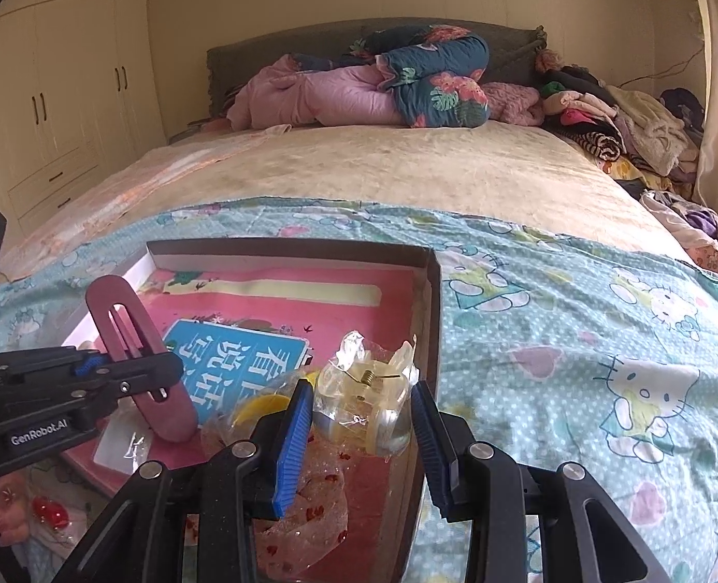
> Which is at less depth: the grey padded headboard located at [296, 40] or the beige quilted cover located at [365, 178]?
the beige quilted cover
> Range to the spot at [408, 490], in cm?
11.7 centimeters
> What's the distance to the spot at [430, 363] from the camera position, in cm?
16.0 centimeters
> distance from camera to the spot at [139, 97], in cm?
182.0 centimeters
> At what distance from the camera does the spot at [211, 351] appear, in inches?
8.2 inches
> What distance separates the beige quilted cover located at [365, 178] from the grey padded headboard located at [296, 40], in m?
1.753 meters
